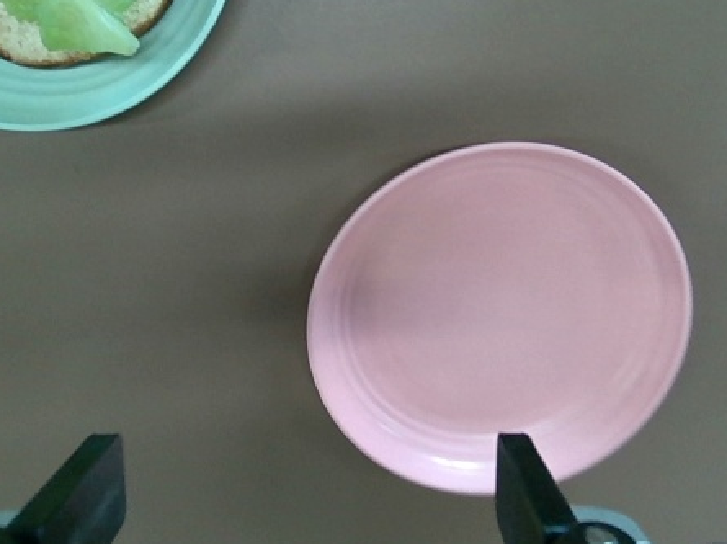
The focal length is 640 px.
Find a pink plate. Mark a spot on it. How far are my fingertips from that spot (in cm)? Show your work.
Where the fingertips would meet: at (311, 447), depth ≈ 16.4 cm
Pink plate: at (503, 291), depth ≈ 34.2 cm
Ahead = object depth - fingertip depth = 34.2 - 16.4 = 17.8 cm
Right of the fingertips ≈ 9.3 cm
Down from the fingertips ≈ -1.7 cm
Distance = √(ahead² + right² + down²) = √(17.8² + 9.3² + (-1.7)²) = 20.2 cm
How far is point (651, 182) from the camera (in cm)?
33.1
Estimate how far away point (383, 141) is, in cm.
32.0
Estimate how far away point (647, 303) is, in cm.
33.5
